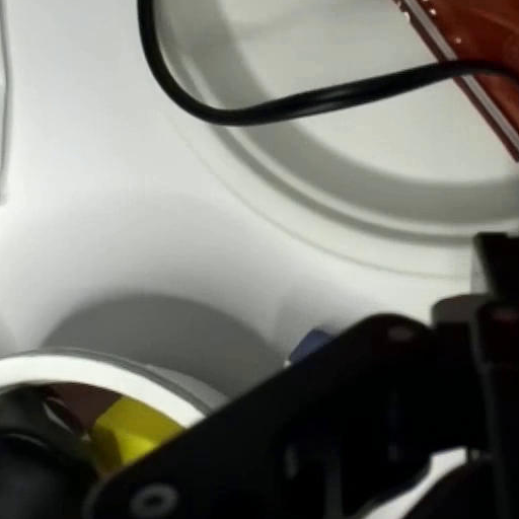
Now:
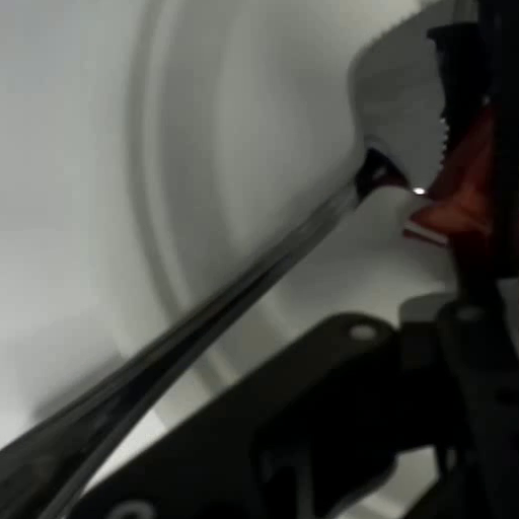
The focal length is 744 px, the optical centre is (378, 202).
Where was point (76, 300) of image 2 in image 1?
[118, 8]
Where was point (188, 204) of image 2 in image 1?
out of view
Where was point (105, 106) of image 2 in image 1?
out of view
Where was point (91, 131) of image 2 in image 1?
out of view
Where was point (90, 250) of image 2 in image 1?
out of view
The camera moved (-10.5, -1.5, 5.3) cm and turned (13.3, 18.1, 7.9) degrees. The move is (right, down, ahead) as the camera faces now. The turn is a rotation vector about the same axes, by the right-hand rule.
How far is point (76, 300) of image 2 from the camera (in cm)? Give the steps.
In image 1: (118, 8)
Lens distortion: small
Corrected for the turn = (118, 8) rotated by (-13.3, -18.1, -7.9) degrees = (-194, 228)
Disparity in x = -194 - 76 = -270 px
Pixels from centre = -194 - 378 = -572 px
Depth = (focal length * move right - pixels from centre * move ahead) / disparity = (744 * (-10.5) - (-572) * 5.3) / (-270) = (-7812 - (-3031.6)) / (-270) = -4780.4 / (-270) = 17.7 cm
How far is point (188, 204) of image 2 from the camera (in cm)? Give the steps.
In image 1: out of view, so can't triangulate
Depth ~ 17.8 cm
